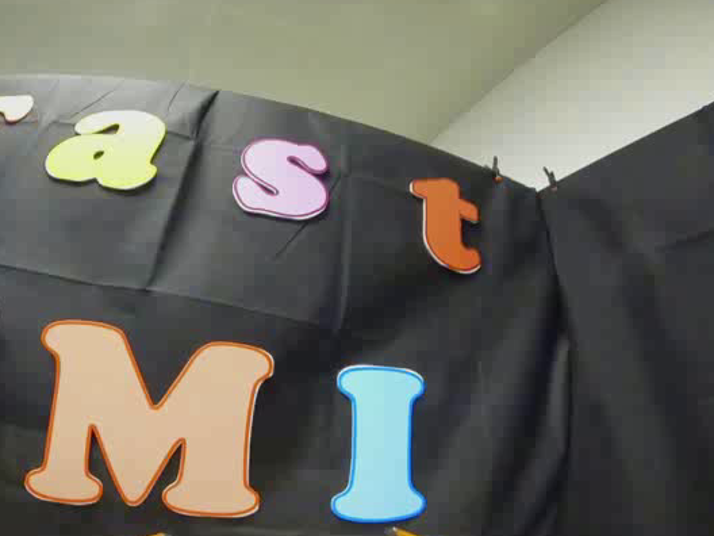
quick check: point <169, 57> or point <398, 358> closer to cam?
point <398, 358>
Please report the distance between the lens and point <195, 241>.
61.1 centimeters
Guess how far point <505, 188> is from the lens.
115.4 centimeters
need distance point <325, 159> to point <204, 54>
133.2 centimeters
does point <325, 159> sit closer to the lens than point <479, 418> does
no
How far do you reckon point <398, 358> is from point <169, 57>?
181.9 centimeters
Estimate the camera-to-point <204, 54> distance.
167.1 centimeters
